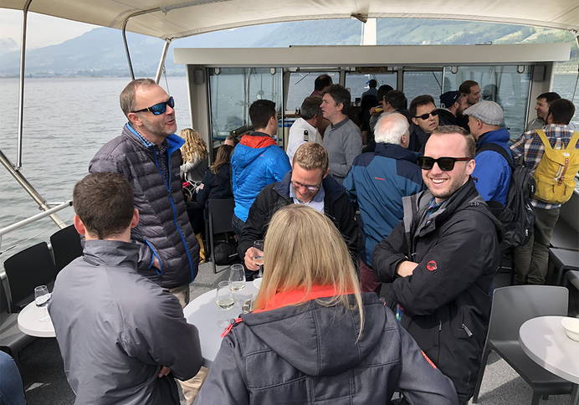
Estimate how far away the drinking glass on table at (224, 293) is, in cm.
229.7
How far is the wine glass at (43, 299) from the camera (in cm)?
280.1
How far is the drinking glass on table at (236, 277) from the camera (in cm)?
234.4
